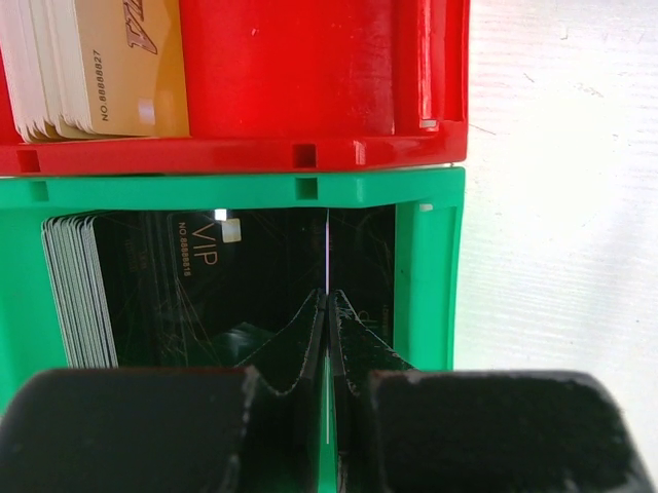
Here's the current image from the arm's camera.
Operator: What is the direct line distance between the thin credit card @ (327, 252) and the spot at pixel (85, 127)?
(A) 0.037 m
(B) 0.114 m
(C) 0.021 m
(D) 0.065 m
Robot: B
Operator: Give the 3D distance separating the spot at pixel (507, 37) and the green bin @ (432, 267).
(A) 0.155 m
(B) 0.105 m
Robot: B
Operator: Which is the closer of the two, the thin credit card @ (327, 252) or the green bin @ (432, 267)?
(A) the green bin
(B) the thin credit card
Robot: A
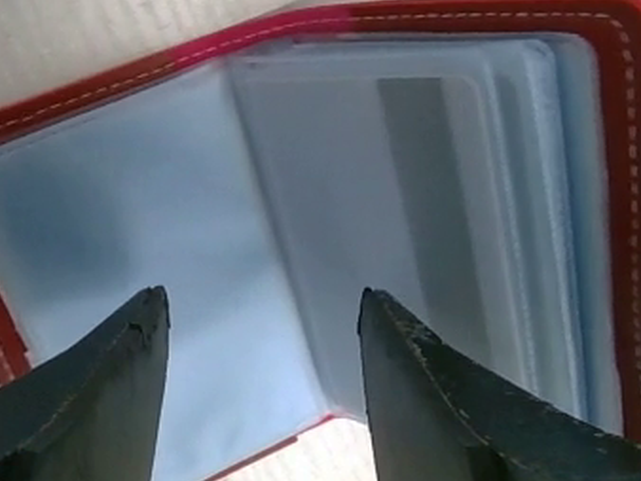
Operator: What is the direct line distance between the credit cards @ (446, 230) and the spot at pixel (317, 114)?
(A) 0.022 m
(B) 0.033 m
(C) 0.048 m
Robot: B
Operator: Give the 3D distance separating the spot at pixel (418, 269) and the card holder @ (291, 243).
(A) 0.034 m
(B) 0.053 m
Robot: A
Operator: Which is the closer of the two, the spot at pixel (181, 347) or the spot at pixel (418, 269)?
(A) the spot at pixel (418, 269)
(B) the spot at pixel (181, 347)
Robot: A
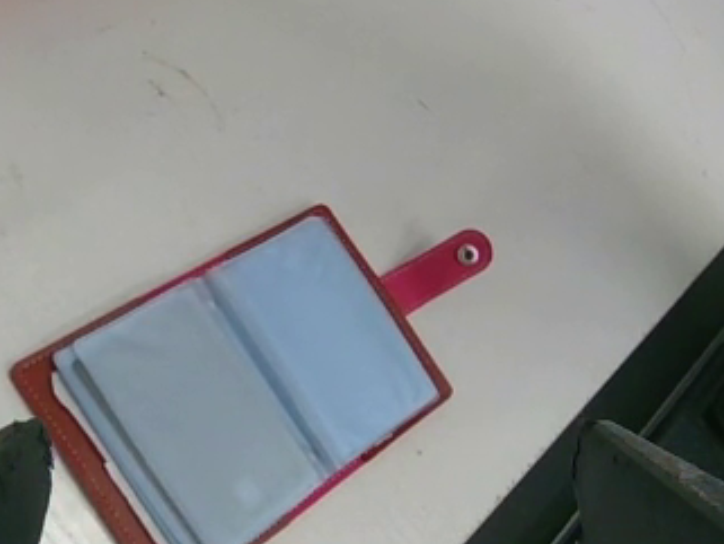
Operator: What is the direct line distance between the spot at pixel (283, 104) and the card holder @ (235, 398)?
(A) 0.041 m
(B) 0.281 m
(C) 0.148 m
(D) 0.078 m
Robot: C
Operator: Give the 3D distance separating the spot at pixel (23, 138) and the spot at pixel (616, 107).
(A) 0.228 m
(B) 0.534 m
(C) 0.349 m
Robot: C
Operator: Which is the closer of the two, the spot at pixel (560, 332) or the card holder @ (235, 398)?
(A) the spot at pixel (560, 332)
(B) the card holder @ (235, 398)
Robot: B
